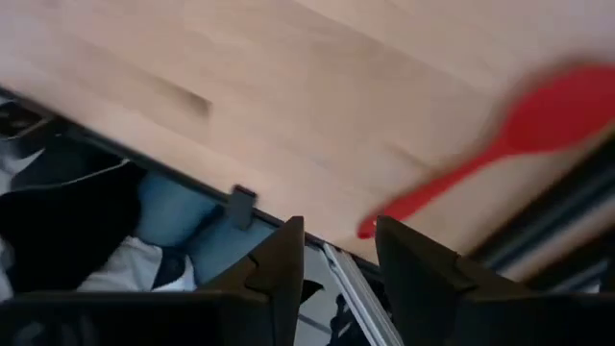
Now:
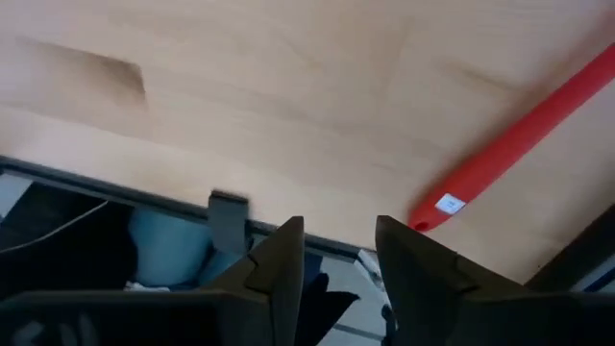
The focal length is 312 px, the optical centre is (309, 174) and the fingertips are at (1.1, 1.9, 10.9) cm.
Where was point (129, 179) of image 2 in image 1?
[168, 159]
